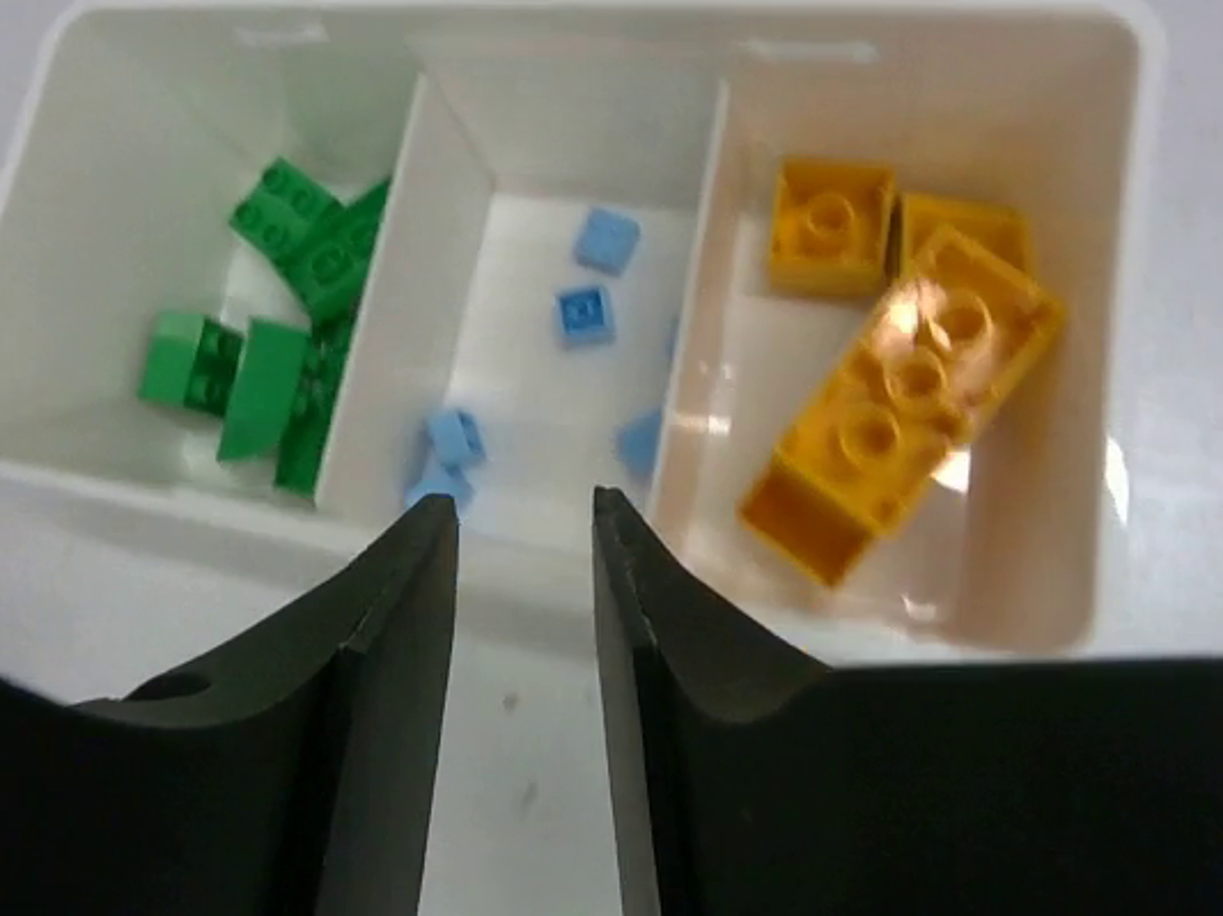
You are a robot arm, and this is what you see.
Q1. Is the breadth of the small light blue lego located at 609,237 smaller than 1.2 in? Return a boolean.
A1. True

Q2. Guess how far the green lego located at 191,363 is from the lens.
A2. ~11.6 in

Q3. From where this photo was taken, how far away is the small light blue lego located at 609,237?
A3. ~11.3 in

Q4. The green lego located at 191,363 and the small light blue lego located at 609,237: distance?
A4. ~5.6 in

